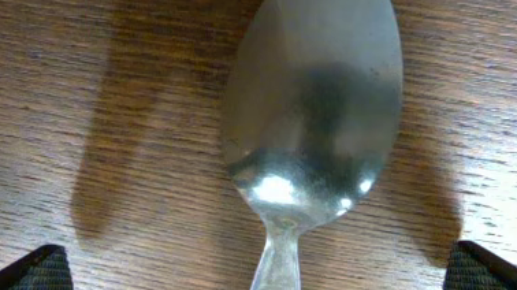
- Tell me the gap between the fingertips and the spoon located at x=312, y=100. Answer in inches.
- about 1.8 in
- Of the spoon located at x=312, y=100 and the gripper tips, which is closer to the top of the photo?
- the spoon located at x=312, y=100
